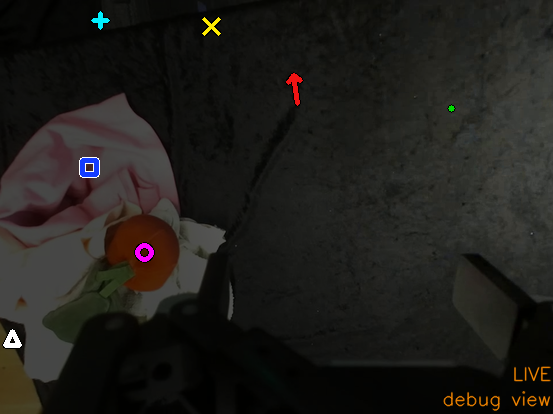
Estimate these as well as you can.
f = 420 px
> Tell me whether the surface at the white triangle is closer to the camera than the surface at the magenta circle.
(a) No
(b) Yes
a
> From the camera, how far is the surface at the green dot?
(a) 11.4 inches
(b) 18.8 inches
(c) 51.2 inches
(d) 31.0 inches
b
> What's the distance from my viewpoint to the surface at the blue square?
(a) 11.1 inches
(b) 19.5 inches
b
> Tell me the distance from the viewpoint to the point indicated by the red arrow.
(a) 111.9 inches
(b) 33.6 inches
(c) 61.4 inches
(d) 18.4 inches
d
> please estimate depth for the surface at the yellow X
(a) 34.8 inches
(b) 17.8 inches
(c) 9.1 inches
b
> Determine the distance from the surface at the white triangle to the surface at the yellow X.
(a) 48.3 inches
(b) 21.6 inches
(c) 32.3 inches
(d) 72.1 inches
b
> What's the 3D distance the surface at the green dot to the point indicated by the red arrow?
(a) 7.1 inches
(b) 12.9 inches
a
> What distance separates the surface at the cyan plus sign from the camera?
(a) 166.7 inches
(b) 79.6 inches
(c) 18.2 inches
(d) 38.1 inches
c
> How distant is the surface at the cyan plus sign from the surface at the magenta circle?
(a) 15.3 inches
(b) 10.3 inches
b
